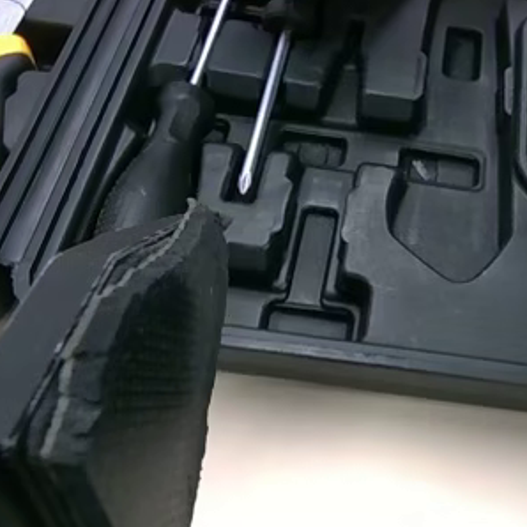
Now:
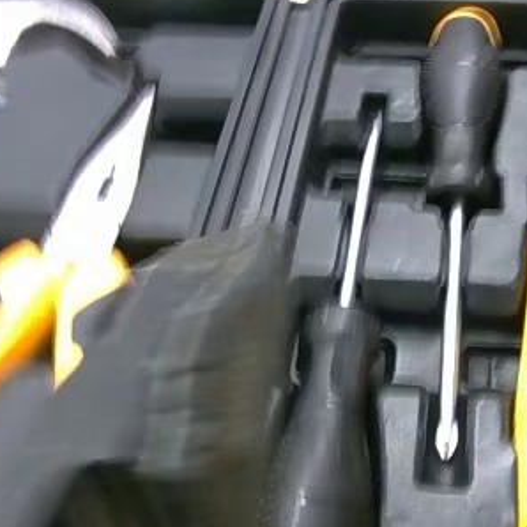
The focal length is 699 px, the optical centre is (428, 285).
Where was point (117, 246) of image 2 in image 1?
[19, 31]
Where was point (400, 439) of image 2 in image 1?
[214, 174]
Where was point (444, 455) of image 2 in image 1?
[243, 185]
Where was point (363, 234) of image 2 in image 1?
[214, 42]
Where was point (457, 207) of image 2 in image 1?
[285, 32]
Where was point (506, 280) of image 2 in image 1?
[312, 82]
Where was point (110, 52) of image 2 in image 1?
out of view
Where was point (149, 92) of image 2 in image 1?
out of view
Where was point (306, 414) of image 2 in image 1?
[150, 146]
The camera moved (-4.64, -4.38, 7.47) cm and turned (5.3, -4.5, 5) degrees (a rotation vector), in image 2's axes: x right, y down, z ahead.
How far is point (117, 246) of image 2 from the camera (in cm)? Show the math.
Match in image 1: (19, 31)
Lens distortion: too large to triangulate
Estimated depth ≈ 18.2 cm
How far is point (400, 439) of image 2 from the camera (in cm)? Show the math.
Match in image 1: (214, 174)
Lens distortion: small
Corrected for the turn = (214, 174) rotated by (-5.3, 4.5, -5) degrees = (269, 257)
Shift in y = 257 - 439 = -182 px
Pixels from centre = 257 - 285 = -28 px
Depth = (focal length × move down - pixels from centre × move ahead) / shift = (699 × (-4.38) - (-28) × 7.47) / (-182) = (-3061.62 - (-209.16)) / (-182) = -2852.46 / (-182) = 15.7 cm
